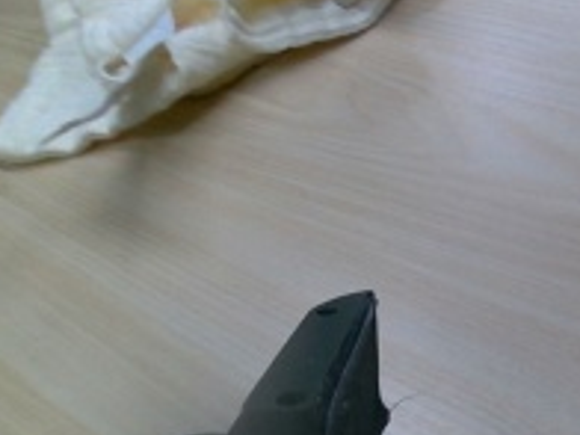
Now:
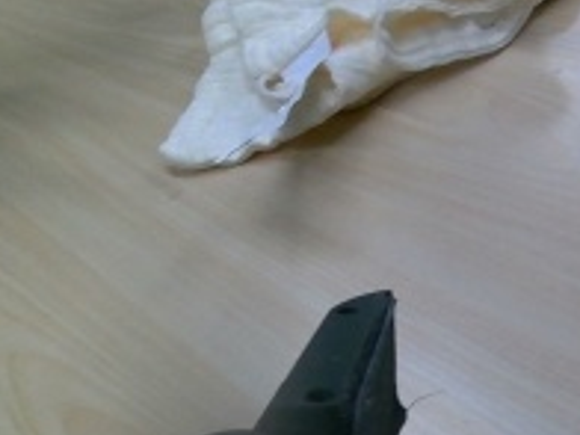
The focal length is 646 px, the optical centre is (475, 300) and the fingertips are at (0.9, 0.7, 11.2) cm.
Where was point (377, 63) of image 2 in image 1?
[225, 44]
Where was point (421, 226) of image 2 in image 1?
[269, 218]
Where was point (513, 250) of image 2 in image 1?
[364, 240]
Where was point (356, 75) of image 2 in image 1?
[201, 57]
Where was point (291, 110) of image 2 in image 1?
[129, 95]
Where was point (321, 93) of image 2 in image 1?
[162, 76]
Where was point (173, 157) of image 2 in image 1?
out of view
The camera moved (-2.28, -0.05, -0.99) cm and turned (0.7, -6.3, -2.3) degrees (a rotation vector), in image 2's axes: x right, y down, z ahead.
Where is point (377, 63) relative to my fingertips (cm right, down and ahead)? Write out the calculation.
Match in image 1: (225, 44)
Lens distortion: small
With the camera's turn undone = (225, 44) rotated by (-0.7, 6.3, 2.3) degrees = (314, 54)
Disparity in x = 314 - 377 = -63 px
Pixels from centre = 314 - 475 = -161 px
Depth = (focal length * move right - pixels from centre * move ahead) / disparity = (646 * (-2.28) - (-161) * (-0.99)) / (-63) = (-1472.88 - 159.39) / (-63) = -1632.27 / (-63) = 25.9 cm
Right of the camera = (x - centre x) * depth / focal length = (377 - 475) * 25.9 / 646 = -3.9 cm
Down from the camera = (y - centre y) * depth / focal length = (63 - 300) * 25.9 / 646 = -9.5 cm
From the fingertips = (right, down, depth) - fingertips = (-3.9, -9.5, 25.9) - (0.9, 0.7, 11.2) = (-4.8, -10.2, 14.7) cm
Between the fingers? no
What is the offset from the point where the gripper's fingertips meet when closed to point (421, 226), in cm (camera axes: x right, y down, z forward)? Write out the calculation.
Match in image 1: (269, 218)
Lens distortion: small
With the camera's turn undone = (269, 218) rotated by (-0.7, 6.3, 2.3) degrees = (348, 222)
Disparity in x = 348 - 421 = -73 px
Pixels from centre = 348 - 475 = -127 px
Depth = (focal length * move right - pixels from centre * move ahead) / disparity = (646 * (-2.28) - (-127) * (-0.99)) / (-73) = (-1472.88 - 125.73) / (-73) = -1598.61 / (-73) = 21.9 cm
Right of the camera = (x - centre x) * depth / focal length = (421 - 475) * 21.9 / 646 = -1.8 cm
Down from the camera = (y - centre y) * depth / focal length = (226 - 300) * 21.9 / 646 = -2.5 cm
From the fingertips = (right, down, depth) - fingertips = (-1.8, -2.5, 21.9) - (0.9, 0.7, 11.2) = (-2.7, -3.2, 10.7) cm
Between the fingers? no
